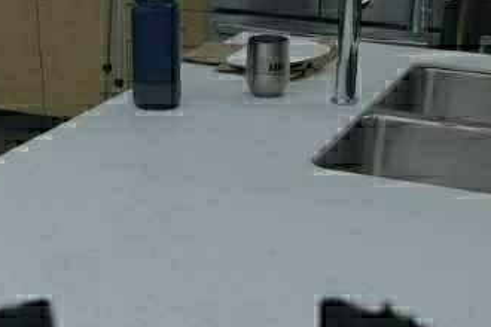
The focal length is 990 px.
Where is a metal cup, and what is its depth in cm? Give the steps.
Position in the image: (267, 61)
Edges: (267, 34), (267, 97)
Size in the image = 97 − 34 = 63 px
Actual size ≈ 11.0 cm
Distance = focal length × actual size / size in the image = 990 × 11.0 / 63 = 172.9 cm
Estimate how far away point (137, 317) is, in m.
1.045
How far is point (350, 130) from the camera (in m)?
1.644
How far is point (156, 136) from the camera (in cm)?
157.8
